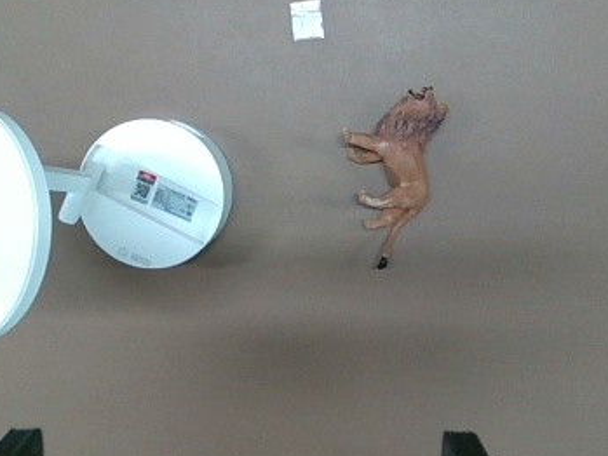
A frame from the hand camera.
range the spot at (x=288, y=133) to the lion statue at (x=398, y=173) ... 0.093 metres
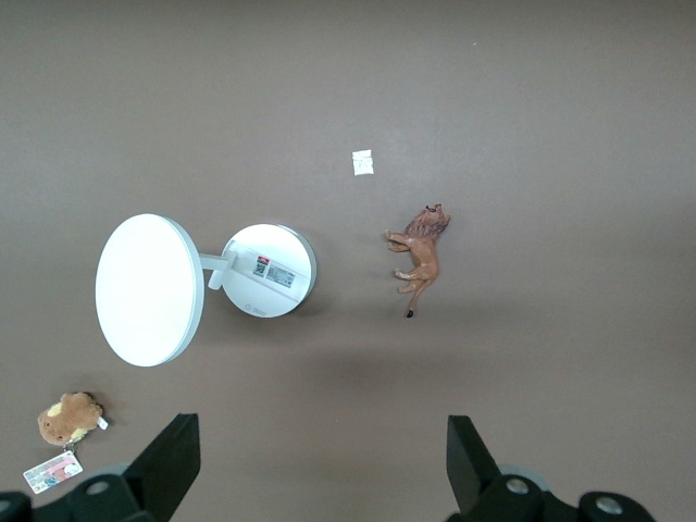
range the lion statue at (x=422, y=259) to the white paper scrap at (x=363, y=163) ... 0.142 metres
